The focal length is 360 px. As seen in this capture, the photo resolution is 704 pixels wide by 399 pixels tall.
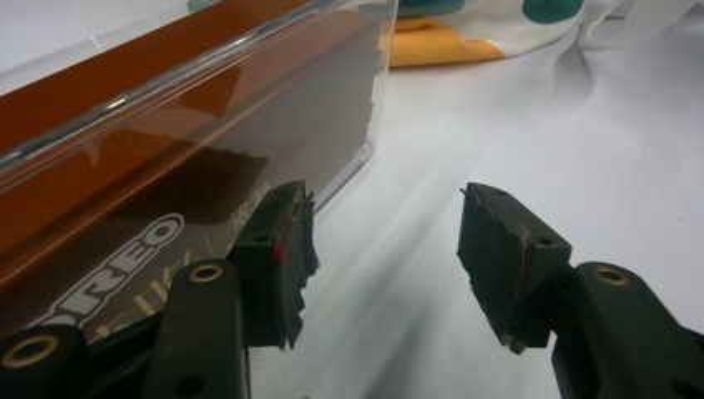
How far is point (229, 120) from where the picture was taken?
0.271ft

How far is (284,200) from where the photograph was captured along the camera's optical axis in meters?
0.09

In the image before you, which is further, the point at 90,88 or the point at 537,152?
the point at 537,152

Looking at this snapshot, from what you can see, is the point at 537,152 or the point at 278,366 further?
the point at 537,152

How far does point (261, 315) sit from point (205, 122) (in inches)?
1.64

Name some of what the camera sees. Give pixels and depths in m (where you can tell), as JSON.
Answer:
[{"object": "brown biscuit box", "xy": [108, 241], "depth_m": 0.068}, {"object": "clear plastic tray", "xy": [165, 82]}]

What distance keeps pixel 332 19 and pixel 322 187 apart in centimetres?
6.0

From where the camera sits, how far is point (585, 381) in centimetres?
6.1

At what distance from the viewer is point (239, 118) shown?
85 millimetres

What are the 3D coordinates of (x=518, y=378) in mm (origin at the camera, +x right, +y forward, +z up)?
(52, 111, -55)

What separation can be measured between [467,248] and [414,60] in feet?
0.46

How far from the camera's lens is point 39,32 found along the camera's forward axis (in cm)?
21.5

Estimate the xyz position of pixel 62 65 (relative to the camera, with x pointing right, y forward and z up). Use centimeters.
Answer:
(-15.6, 19.3, 7.2)

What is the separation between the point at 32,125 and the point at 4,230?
3.0cm

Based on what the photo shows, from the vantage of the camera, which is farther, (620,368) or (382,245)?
(382,245)

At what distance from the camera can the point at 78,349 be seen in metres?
0.05

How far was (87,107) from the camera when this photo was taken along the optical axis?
0.266 feet

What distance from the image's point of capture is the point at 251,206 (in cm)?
9.2
